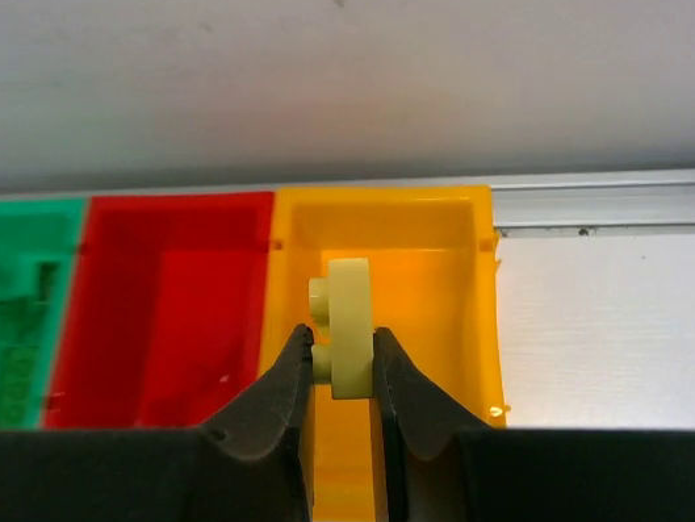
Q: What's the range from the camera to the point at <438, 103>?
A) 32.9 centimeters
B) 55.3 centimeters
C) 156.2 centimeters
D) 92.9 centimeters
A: A
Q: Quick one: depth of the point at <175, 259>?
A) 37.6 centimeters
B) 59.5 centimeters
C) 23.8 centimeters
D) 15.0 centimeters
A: A
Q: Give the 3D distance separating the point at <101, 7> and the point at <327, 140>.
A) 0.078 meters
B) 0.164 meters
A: B
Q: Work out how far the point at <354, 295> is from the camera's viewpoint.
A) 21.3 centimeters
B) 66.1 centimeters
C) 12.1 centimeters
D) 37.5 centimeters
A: C
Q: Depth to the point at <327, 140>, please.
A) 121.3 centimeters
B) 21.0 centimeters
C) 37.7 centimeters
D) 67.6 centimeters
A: C
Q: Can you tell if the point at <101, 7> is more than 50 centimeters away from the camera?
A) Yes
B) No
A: B
